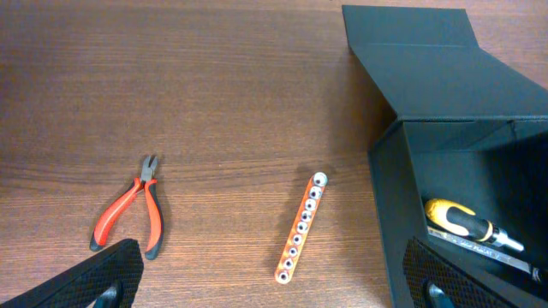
[request] Identify whether the red-handled pliers is left or right of the gripper in the image.
[reply] Left
[request] Forward distance along the approach axis, fingertips to the red-handled pliers?
[reply] Approximately 18.0 cm
